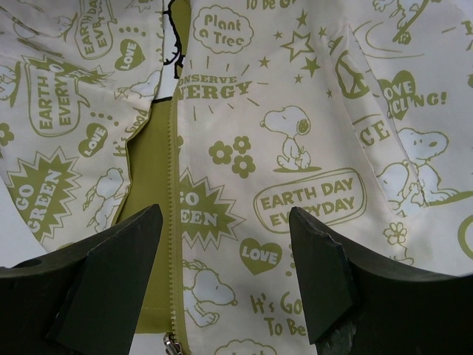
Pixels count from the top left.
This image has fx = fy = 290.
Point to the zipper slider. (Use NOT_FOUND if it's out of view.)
(171, 342)
